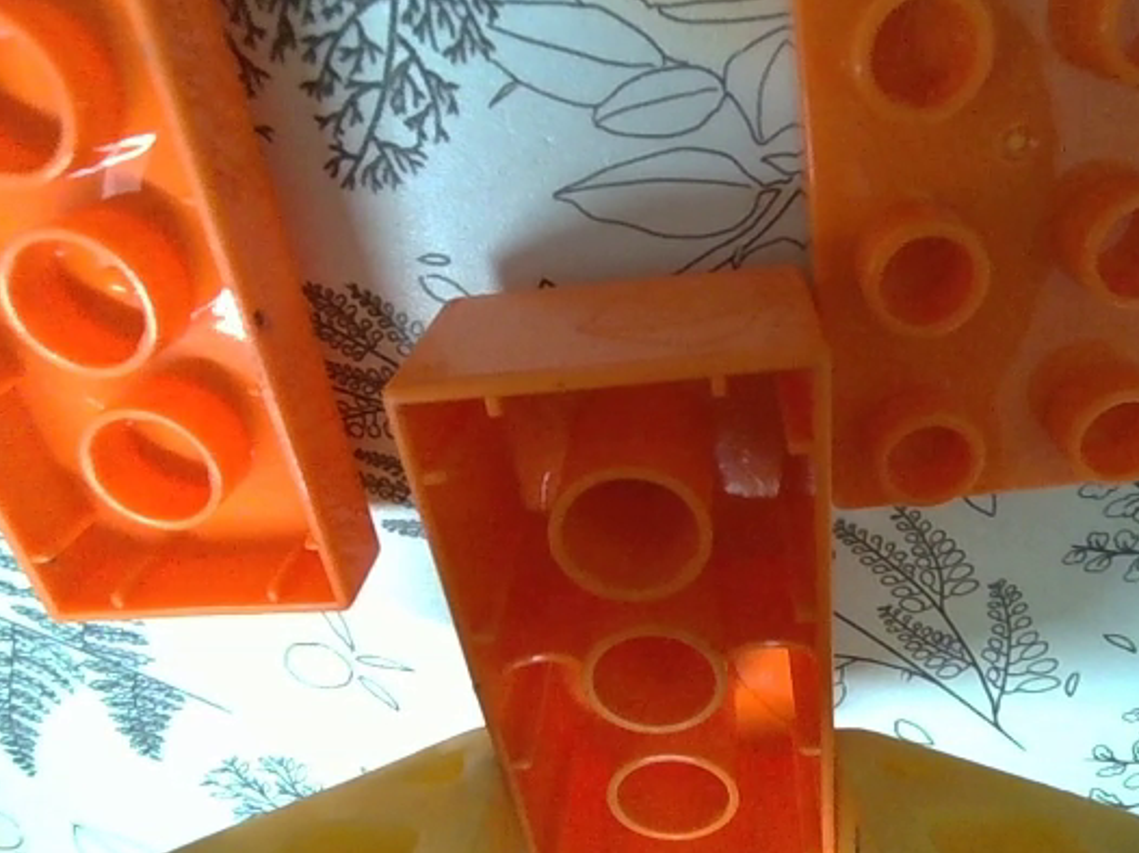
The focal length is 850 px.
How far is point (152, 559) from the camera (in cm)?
8.7
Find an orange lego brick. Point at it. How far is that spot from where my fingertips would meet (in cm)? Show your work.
Where the fingertips would meet: pixel (675, 767), depth ≈ 9.3 cm
Orange lego brick: pixel (611, 444), depth ≈ 6.8 cm
Forward = object depth - fingertip depth = 6.8 - 9.3 = -2.5 cm
Right of the fingertips ≈ -0.5 cm
Down from the fingertips ≈ -3.6 cm
Total distance = sqrt(forward^2 + right^2 + down^2) = sqrt((-2.5)^2 + (-0.5)^2 + (-3.6)^2) = 4.4 cm
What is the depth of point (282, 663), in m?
0.106
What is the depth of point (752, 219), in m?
0.076
